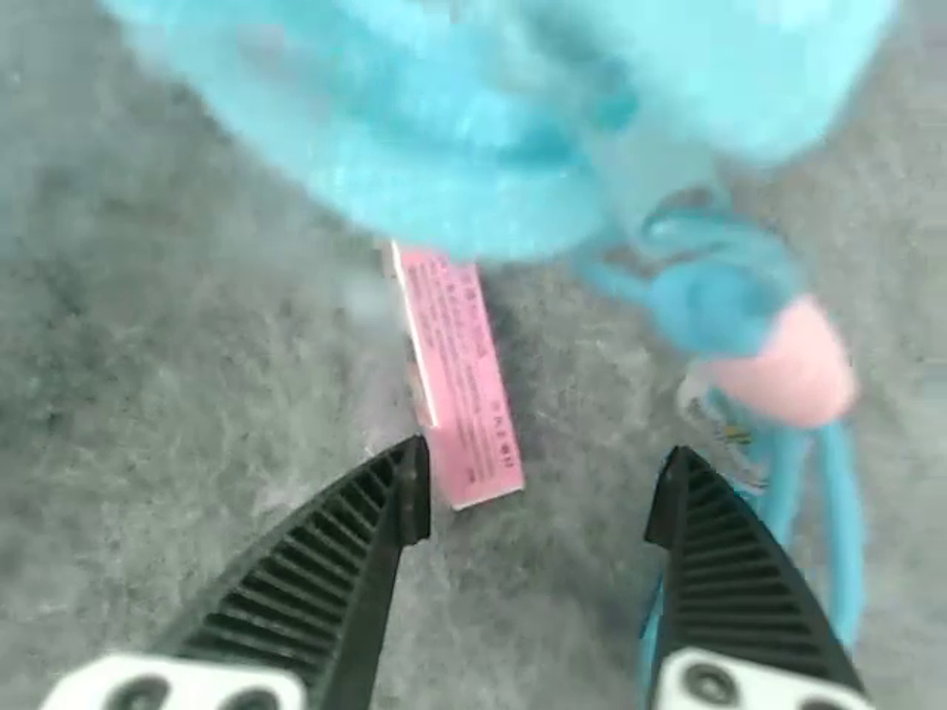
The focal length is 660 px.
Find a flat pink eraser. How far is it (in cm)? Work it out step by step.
Position in the image: (457, 379)
Endpoints: (411, 380), (496, 360)
Size in pixels = √((496 - 411)² + (380 - 360)²) = 87 px
Physical size ≈ 1.8 cm
Depth = focal length · physical size / size in pixels = 660 · 1.8 / 87 = 13.7 cm
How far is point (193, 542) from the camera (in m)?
0.139
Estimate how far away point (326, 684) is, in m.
0.076
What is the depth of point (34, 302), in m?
0.132
